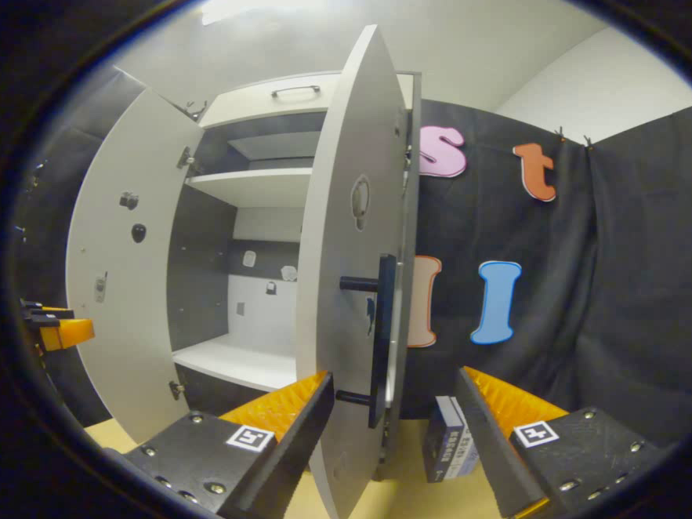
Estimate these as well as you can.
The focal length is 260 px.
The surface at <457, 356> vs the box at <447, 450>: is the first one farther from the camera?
Yep

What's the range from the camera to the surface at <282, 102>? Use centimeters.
43.8 centimeters

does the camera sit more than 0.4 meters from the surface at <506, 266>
Yep

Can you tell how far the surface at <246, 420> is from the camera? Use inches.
3.4 inches

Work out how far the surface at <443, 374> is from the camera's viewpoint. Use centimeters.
71.8 centimeters

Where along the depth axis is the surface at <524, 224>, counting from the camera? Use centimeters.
65.2 centimeters

